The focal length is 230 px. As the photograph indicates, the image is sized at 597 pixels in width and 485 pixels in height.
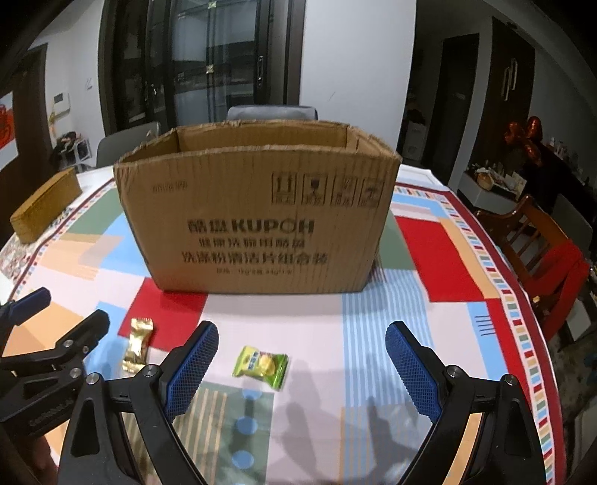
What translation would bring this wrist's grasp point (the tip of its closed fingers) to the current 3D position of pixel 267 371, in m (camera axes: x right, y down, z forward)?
(-0.029, 0.056, 0.040)

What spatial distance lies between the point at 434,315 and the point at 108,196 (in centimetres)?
70.8

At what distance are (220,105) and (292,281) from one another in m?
1.485

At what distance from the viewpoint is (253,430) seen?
14.1 centimetres

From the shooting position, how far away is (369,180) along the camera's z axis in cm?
15.4

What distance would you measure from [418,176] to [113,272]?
71.0 centimetres

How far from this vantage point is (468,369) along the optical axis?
0.574 ft

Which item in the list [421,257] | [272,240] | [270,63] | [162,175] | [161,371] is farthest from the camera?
[270,63]

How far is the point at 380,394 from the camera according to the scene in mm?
166

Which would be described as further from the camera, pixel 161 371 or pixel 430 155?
pixel 430 155

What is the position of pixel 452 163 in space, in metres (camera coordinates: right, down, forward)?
(1.773, -1.110, 2.135)

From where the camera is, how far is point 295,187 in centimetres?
15.6

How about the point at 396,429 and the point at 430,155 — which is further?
the point at 430,155

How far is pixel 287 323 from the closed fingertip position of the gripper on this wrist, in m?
0.095

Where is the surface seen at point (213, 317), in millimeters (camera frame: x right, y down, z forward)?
(-90, 61, 216)

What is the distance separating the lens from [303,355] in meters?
0.195

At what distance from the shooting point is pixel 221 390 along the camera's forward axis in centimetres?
16.3

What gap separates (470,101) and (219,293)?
289.1 cm

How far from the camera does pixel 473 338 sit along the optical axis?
20.1cm

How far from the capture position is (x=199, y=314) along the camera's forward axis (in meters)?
0.217

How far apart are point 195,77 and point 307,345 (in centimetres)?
164.8

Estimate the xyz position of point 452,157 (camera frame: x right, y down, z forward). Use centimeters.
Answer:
(178.7, -119.0, 212.8)

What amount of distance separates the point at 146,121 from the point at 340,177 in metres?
1.914

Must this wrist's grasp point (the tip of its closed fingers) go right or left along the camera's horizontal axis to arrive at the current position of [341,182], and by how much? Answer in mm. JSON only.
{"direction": "right", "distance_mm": 26}

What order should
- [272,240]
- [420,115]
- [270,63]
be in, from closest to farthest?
[272,240] < [270,63] < [420,115]

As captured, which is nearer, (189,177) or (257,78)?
(189,177)

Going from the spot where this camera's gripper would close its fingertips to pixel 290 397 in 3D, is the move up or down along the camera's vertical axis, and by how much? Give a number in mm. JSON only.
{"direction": "down", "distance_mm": 79}
